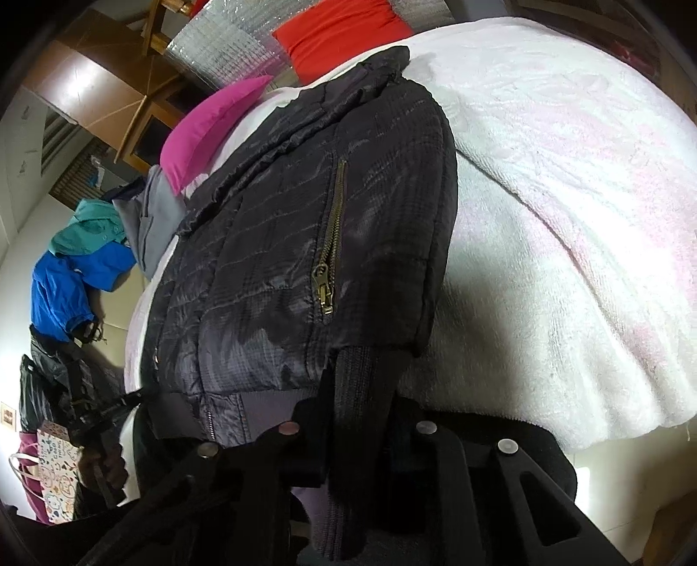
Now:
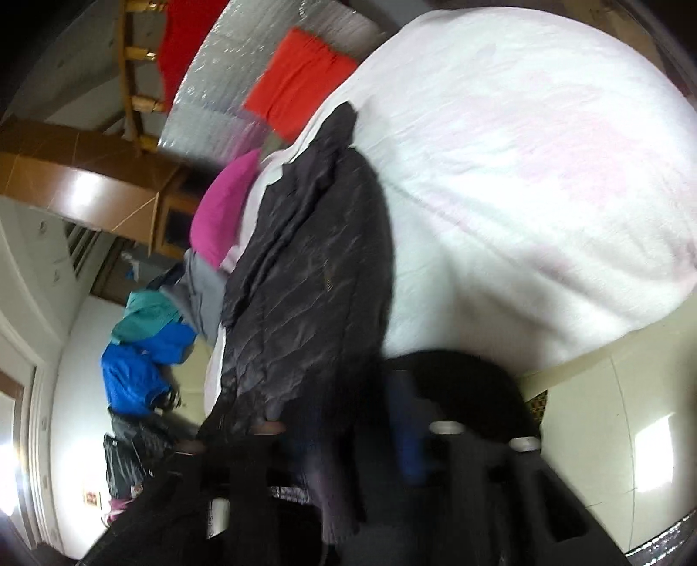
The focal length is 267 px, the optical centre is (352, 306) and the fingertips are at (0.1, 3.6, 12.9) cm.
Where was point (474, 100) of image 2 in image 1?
[584, 117]
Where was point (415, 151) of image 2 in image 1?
[505, 132]
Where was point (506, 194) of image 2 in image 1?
[624, 240]
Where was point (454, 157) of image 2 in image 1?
[563, 165]
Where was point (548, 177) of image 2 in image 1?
[665, 248]
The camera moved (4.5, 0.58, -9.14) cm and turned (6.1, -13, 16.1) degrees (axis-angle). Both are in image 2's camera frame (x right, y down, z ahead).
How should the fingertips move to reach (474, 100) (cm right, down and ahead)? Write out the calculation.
Match in image 1: (584, 117)
Lens distortion: too large to triangulate
Estimated depth ≈ 17.9 cm
Right of the camera ≈ 11.6 cm
Down from the camera ≈ -19.7 cm
From the fingertips = (right, down, depth) - fingertips = (11.6, -19.7, 17.9) - (0.1, 3.6, 12.9) = (11.5, -23.3, 5.0) cm
Between the fingers? no
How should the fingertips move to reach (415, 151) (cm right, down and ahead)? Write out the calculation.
Match in image 1: (505, 132)
Lens distortion: too large to triangulate
Estimated depth ≈ 22.6 cm
Right of the camera ≈ 6.2 cm
Down from the camera ≈ -15.3 cm
From the fingertips = (right, down, depth) - fingertips = (6.2, -15.3, 22.6) - (0.1, 3.6, 12.9) = (6.1, -18.9, 9.7) cm
Between the fingers? no
